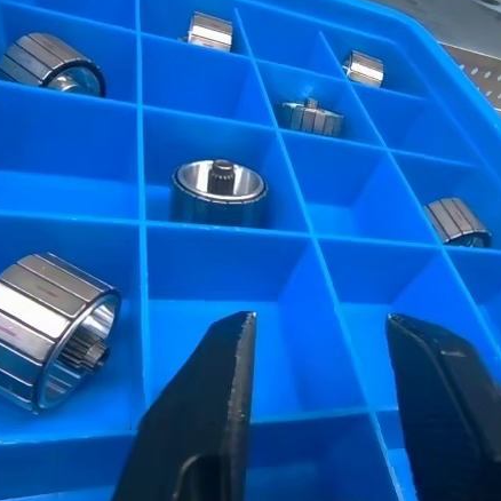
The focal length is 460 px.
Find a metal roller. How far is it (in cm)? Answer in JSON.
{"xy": [34, 331], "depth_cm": 10.5}
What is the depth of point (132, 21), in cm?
20.2
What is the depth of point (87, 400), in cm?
12.3
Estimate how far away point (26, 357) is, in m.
0.103
